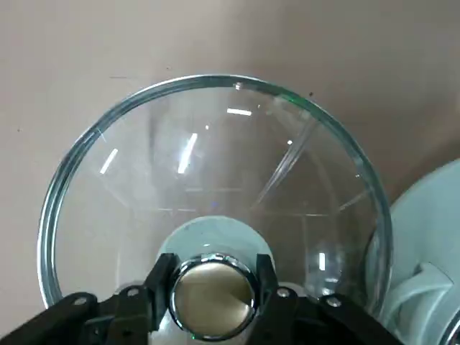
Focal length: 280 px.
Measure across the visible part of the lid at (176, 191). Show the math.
True size ≈ 22.2 cm
Opposite edges: (49, 188), (384, 196)
Size in pixels = √((384 − 49)² + (196 − 188)²) = 335 px
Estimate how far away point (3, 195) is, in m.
0.315
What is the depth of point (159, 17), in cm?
25.4
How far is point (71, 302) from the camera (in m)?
0.099
